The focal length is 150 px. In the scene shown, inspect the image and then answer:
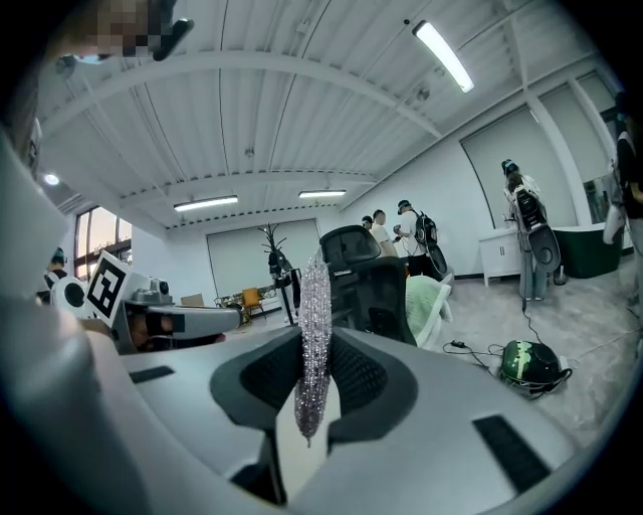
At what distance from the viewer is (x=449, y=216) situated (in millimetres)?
2364

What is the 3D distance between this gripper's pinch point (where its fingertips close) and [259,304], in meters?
4.014

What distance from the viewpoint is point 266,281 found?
407.8 cm

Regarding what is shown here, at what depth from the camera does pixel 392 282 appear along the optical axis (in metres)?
0.638

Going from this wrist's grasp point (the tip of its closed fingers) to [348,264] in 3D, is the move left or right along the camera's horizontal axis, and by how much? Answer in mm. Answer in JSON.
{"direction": "right", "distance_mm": 137}

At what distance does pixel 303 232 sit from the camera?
15.031ft

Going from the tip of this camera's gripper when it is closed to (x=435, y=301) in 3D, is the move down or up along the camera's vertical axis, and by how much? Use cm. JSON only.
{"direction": "down", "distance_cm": 21.5}

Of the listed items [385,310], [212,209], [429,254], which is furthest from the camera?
[212,209]

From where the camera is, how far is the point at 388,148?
2499mm

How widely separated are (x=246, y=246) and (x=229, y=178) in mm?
2134

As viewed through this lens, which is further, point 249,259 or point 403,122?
point 249,259

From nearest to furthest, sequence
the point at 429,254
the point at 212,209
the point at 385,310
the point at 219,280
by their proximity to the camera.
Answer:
the point at 385,310, the point at 429,254, the point at 212,209, the point at 219,280

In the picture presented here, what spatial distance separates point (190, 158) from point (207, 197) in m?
1.179

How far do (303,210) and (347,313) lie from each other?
14.653ft

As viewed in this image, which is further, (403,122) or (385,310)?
(403,122)

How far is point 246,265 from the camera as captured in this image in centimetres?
392.3

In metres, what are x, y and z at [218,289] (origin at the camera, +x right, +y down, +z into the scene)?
(-2.689, 0.957, 3.548)

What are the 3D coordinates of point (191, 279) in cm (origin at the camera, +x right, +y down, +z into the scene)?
(-333.4, 67.5, 323.0)

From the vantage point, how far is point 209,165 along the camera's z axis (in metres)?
1.832

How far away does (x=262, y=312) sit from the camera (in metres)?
3.462

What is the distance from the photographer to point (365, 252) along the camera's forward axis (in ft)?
2.218

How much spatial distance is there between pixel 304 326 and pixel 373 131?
9.560 ft

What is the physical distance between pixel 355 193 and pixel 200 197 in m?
3.924

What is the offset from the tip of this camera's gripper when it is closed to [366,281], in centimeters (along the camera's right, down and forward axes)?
(23.0, 8.1, 59.8)

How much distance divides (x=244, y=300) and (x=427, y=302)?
3843 millimetres

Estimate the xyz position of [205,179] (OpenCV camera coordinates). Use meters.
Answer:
(-1.926, -1.241, 2.057)
